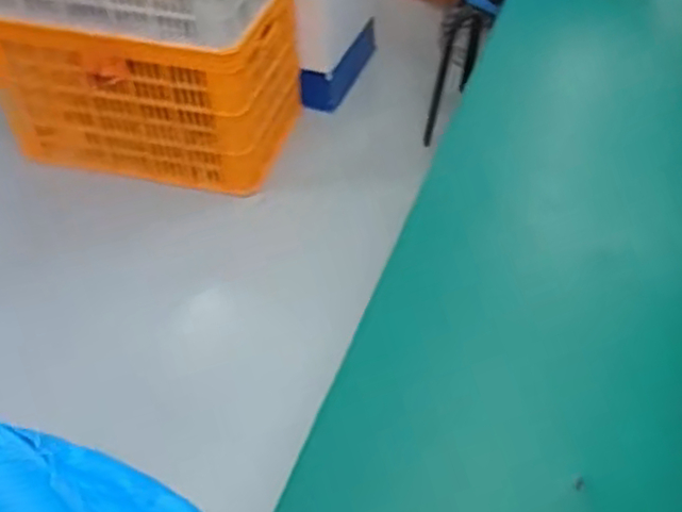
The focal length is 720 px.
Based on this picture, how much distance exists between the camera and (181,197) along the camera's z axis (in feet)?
6.297

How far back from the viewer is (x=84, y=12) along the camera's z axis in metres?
1.626

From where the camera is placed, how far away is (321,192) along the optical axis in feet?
6.298

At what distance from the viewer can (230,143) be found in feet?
5.850

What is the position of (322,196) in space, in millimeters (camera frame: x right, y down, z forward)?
(-41, -154, 1921)

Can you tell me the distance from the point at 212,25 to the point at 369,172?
2.340ft

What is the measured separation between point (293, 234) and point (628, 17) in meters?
1.038

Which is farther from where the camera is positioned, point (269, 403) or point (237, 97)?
point (269, 403)

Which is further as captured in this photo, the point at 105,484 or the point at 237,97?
the point at 237,97

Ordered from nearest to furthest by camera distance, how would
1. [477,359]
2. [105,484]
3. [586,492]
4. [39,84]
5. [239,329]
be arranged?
[105,484] < [586,492] < [477,359] < [39,84] < [239,329]

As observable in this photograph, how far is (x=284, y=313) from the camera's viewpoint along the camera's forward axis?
196.9 centimetres

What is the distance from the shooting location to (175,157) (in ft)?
5.992

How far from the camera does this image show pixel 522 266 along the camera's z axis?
2.114 ft

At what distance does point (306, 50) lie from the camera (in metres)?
2.094

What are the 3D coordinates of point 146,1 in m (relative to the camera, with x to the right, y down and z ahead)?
(-0.392, -0.520, 1.577)

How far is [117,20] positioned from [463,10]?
0.799m

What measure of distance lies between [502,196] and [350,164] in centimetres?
148.9

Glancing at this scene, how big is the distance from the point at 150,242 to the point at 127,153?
0.843 feet

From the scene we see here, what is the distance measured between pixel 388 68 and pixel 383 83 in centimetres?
4.9

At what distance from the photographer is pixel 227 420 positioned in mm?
1981

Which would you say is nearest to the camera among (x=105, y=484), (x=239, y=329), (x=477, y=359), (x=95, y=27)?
(x=105, y=484)

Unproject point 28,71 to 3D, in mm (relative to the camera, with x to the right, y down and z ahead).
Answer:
(-710, -420, 1793)
